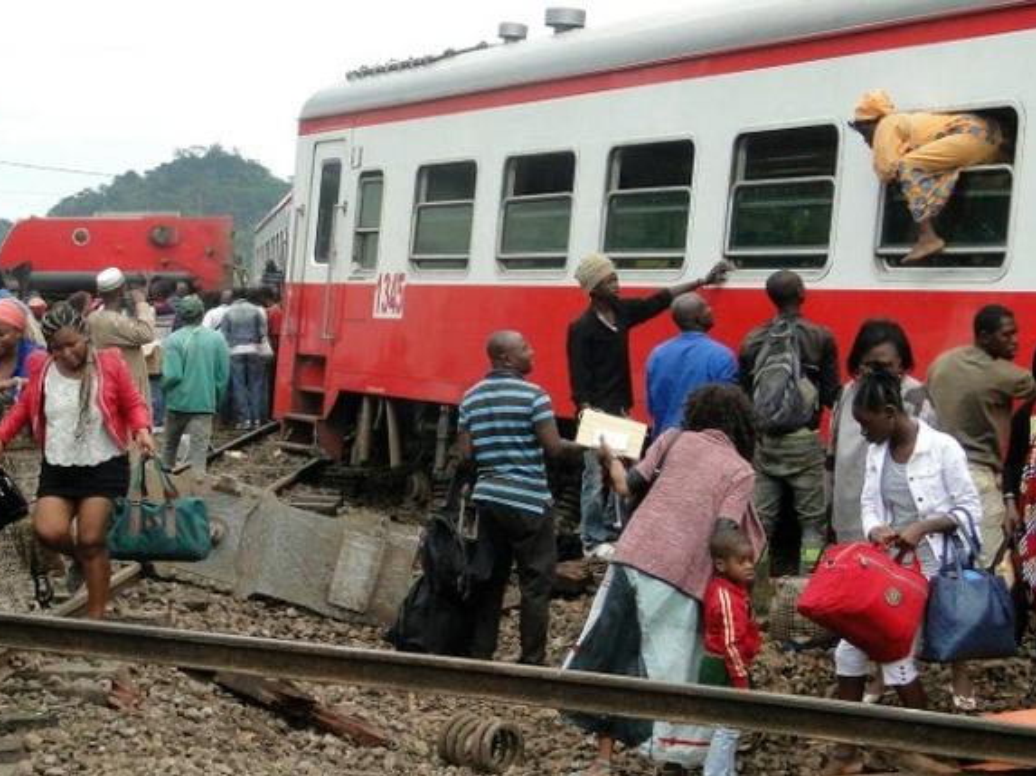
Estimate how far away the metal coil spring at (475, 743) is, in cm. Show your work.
Edges: (437, 743), (524, 743)
True span: about 33.3 cm
Apparent span = 524 - 437 = 87 px
Focal length: about 2010 px
Distance from the camera = focal length * true span / apparent span = 2010 * 33.3 / 87 = 769.3 cm
